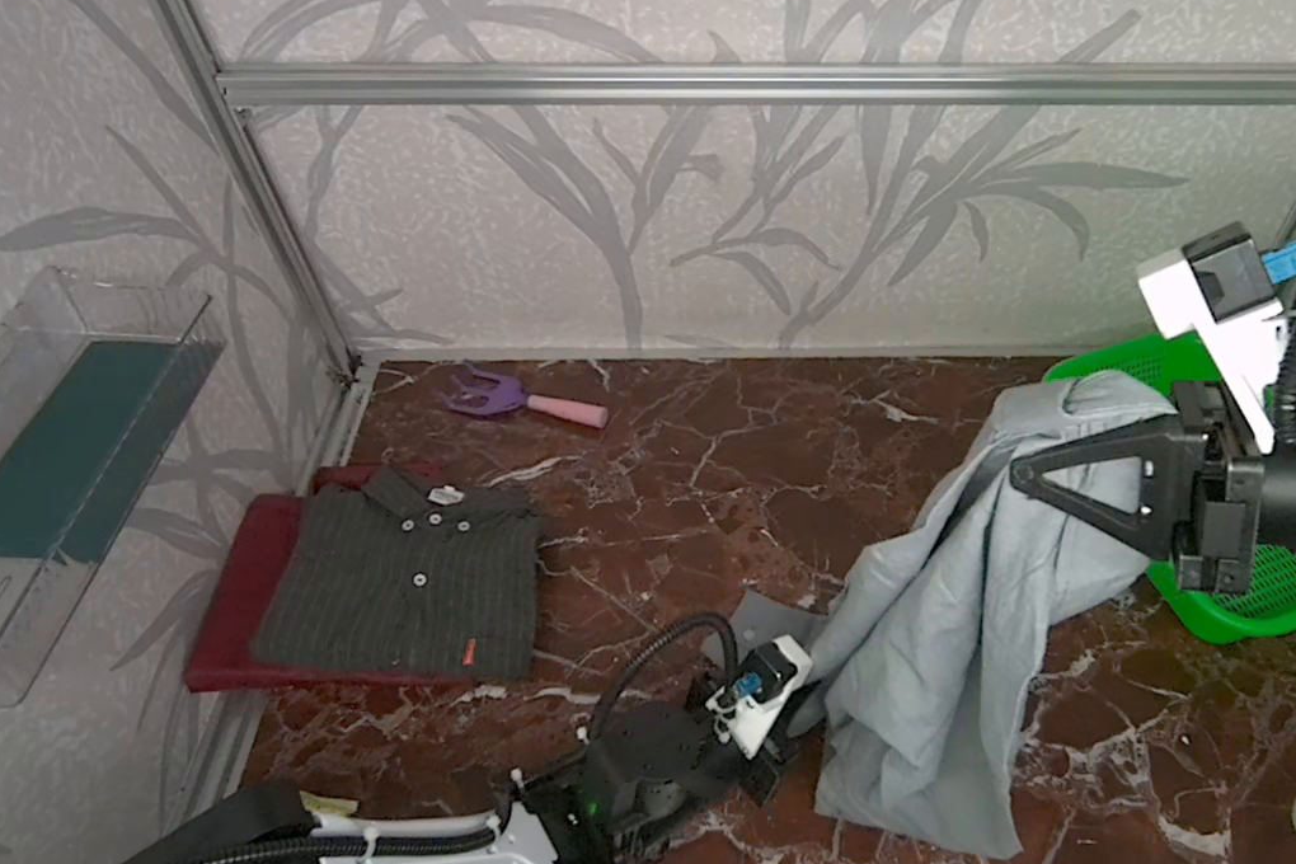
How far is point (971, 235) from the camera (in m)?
1.16
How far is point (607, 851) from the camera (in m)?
0.65
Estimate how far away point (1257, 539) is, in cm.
38.7
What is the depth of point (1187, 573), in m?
0.40
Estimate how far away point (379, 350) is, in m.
1.29
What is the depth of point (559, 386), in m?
1.22
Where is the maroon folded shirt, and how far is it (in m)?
(233, 613), 0.987 m
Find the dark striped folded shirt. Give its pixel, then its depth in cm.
(390, 569), 95.9 cm
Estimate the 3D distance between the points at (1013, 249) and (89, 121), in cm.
97.5
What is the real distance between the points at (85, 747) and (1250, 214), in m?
1.33
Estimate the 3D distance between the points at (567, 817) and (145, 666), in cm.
51.6
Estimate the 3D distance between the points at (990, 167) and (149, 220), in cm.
88.3
